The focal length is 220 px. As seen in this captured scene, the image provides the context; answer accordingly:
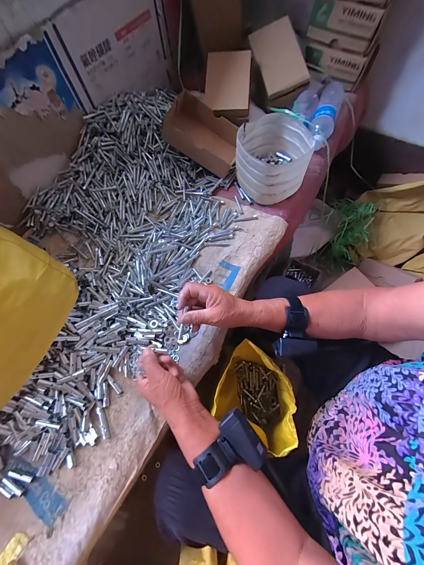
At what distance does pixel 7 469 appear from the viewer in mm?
373

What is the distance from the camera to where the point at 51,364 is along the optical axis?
39.3cm

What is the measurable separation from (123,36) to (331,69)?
24.02 inches

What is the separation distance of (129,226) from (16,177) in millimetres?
255

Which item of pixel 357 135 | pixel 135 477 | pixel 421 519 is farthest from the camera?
pixel 357 135

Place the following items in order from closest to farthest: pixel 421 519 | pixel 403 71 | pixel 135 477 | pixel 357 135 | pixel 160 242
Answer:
1. pixel 421 519
2. pixel 135 477
3. pixel 160 242
4. pixel 403 71
5. pixel 357 135

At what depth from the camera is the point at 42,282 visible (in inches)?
14.60

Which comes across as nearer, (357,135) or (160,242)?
(160,242)

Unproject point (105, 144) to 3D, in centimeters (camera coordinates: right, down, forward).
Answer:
(-27.4, -35.5, 58.8)

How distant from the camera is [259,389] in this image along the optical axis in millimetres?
688

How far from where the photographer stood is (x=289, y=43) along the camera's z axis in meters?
0.624

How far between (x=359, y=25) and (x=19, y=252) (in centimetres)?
98.1

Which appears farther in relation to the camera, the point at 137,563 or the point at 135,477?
the point at 137,563

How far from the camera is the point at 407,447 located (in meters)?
0.227

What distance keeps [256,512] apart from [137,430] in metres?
0.223

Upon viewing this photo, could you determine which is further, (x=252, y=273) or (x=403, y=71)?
(x=403, y=71)

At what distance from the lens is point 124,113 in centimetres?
57.8

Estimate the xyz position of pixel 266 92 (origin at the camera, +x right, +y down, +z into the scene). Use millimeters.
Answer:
(172, -592, 702)

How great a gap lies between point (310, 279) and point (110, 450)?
2.662 ft

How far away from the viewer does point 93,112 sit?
1.931ft

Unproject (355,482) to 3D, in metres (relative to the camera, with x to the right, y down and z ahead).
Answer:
(0.174, 0.243, 0.249)

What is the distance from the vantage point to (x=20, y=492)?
0.358m

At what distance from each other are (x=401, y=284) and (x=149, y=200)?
91.3 cm
